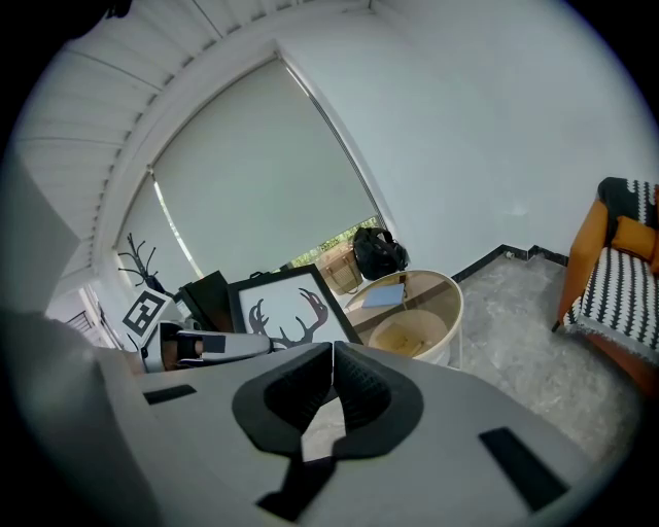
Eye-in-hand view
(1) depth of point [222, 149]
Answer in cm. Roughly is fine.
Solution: I'd estimate 103 centimetres.
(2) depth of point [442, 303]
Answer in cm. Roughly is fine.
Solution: I'd estimate 59 centimetres.
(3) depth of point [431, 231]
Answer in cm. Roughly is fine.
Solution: I'd estimate 104 centimetres.
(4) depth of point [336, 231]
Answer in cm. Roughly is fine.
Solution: I'd estimate 127 centimetres.
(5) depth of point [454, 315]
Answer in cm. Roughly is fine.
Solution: I'd estimate 49 centimetres.
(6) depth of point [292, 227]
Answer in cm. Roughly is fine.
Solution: I'd estimate 126 centimetres.
